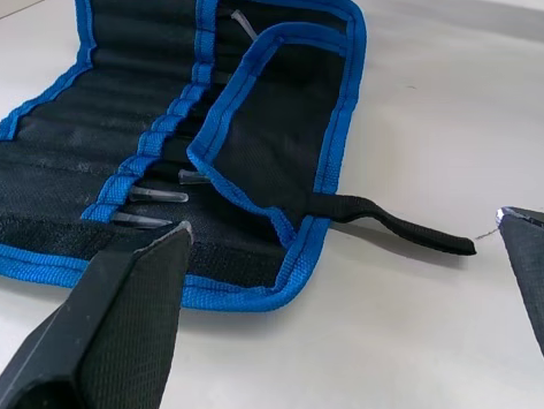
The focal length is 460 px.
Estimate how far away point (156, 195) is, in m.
0.179
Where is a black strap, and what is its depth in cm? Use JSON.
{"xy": [339, 209], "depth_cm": 18.4}
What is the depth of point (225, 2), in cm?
23.7
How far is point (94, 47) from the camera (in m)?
0.254
